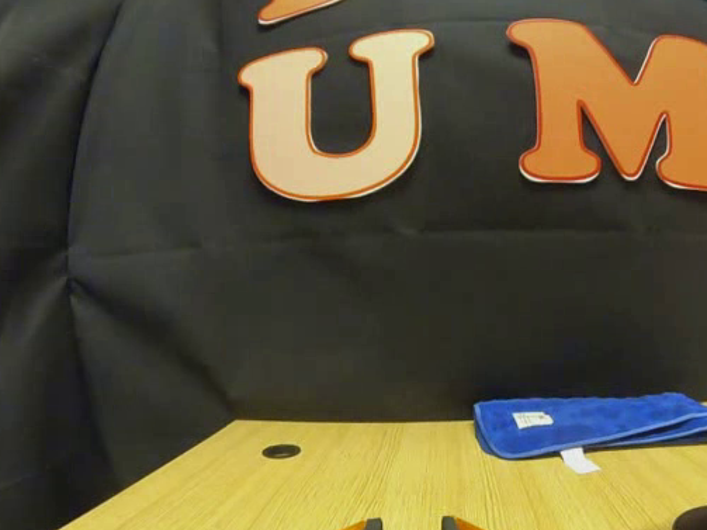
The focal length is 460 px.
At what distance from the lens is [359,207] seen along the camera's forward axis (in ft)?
2.278

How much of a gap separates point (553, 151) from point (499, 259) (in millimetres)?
206

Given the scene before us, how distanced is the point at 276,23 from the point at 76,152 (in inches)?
17.27

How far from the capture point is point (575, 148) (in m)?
0.592

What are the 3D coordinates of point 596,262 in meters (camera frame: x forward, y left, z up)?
(0.589, -0.351, 0.015)

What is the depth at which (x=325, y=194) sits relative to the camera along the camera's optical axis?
698mm

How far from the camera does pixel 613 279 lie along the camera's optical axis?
22.83 inches

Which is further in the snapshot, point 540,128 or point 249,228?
point 249,228

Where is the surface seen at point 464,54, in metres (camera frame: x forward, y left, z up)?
(0.653, -0.166, 0.403)

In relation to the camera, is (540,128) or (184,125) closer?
(540,128)

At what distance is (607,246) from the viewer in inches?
22.85

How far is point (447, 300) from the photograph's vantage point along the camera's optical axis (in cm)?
66.6

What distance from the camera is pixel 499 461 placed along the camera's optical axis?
1.689ft

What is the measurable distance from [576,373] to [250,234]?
574mm

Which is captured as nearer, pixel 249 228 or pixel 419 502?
pixel 419 502

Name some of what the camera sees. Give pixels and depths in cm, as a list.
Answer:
- folded blue towel [596,422]: 51.8 cm

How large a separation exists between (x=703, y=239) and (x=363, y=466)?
62.3 centimetres

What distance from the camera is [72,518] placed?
1.792 ft
